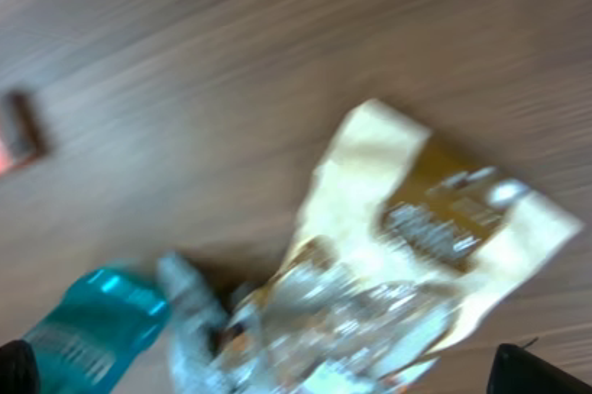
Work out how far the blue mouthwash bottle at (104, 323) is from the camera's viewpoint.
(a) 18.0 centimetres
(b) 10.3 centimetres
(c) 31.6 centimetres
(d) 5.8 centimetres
c

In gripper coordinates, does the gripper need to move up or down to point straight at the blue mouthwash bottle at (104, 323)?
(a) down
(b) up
a

